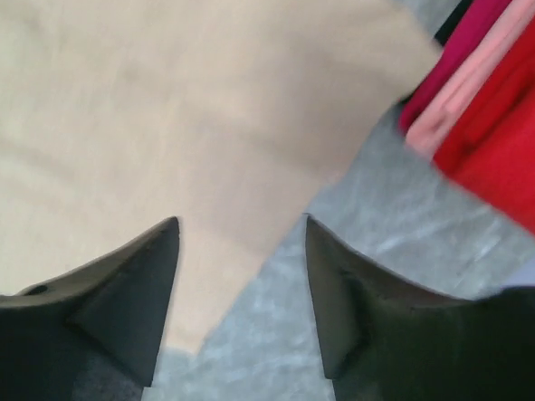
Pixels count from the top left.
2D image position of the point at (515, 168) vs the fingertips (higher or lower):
Higher
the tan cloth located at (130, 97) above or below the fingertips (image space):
Above
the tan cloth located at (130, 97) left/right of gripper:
Left
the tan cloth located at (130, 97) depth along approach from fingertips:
102mm
